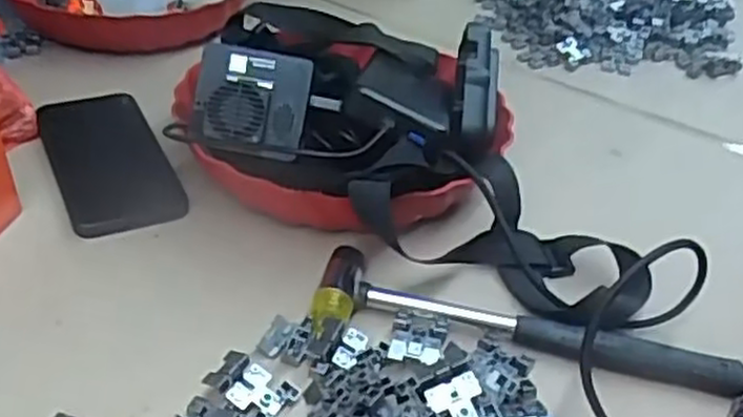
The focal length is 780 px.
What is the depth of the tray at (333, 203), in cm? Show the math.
Opposite edges: (170, 115), (513, 115)
Physical size: about 25.2 cm
Size in pixels = 513 - 170 = 343 px
Depth = focal length * physical size / size in pixels = 780 * 25.2 / 343 = 57.3 cm
